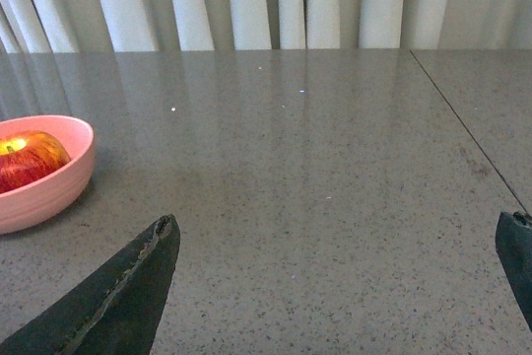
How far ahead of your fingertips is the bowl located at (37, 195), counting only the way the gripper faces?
156 millimetres
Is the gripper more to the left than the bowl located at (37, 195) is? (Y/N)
N
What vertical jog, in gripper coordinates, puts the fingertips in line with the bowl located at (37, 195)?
118 millimetres down
